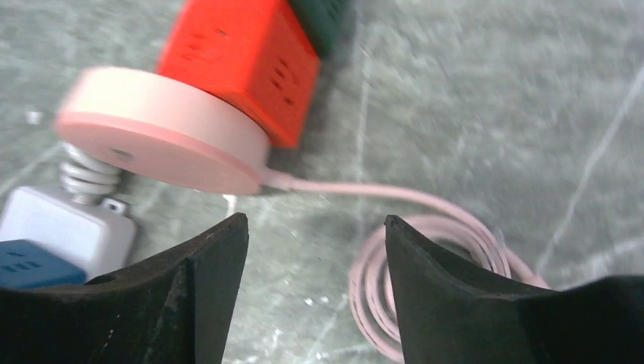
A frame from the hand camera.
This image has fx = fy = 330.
The plug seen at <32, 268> vs. the dark green cube seen at <316, 26>: which is farther from the gripper fingertips?
The plug.

in the photo, does the plug have to go down or up to get to the pink socket?
Up.

Which way must the pink socket move to be centred horizontally in the photo, right or left?
Right.

